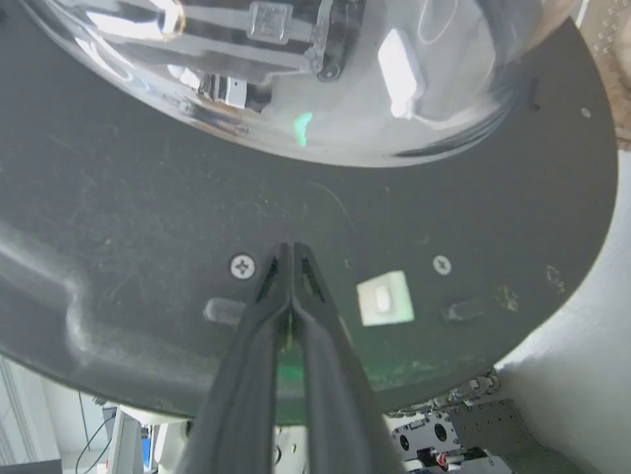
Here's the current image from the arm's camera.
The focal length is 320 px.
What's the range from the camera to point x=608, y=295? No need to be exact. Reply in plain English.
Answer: In this image, the depth of point x=608, y=295 is roughly 459 mm.
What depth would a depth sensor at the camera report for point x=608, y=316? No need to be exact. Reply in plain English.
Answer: Seen from the camera, point x=608, y=316 lies at a depth of 460 mm.
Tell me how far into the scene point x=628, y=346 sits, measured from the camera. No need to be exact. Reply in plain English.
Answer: Point x=628, y=346 has a depth from the camera of 439 mm.
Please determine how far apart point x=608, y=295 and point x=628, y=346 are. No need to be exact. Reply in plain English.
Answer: Point x=608, y=295 and point x=628, y=346 sit about 66 mm from each other.
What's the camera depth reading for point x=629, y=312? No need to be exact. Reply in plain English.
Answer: The camera's distance to point x=629, y=312 comes out to 438 mm.
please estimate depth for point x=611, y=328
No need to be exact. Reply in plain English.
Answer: From the lens, point x=611, y=328 is about 458 mm away.
